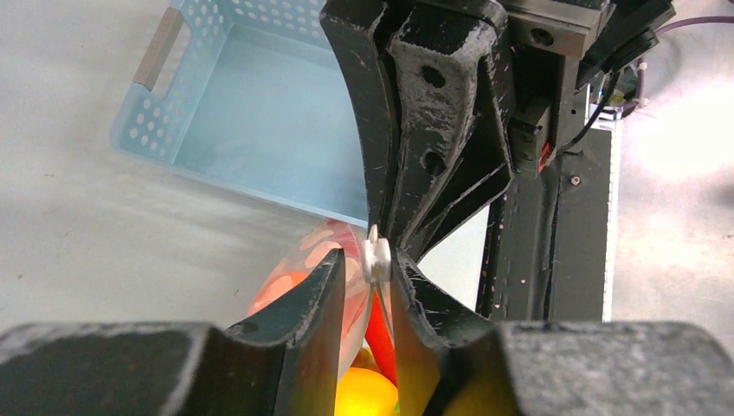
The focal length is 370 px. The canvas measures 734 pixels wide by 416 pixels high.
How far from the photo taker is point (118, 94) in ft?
1.35

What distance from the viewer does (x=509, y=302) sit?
383 millimetres

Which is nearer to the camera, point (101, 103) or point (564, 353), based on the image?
point (564, 353)

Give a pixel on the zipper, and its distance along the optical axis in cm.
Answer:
(376,261), 14.8 cm

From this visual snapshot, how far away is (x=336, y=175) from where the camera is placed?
403 millimetres

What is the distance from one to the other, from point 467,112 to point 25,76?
52.8 cm

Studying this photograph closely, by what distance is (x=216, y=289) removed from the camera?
374 millimetres

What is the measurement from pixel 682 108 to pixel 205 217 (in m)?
0.56

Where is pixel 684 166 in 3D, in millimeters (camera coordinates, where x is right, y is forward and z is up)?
(365, 428, 48)

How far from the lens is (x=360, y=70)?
0.11m

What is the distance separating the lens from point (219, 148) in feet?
1.32

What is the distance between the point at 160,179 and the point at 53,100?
0.15m

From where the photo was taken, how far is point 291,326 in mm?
73

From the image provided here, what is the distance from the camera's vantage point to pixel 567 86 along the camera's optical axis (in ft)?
0.38

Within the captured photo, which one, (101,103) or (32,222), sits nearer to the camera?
(32,222)

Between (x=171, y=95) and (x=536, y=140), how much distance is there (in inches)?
14.01

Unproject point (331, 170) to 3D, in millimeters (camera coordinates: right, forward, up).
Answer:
(-41, 404, 41)
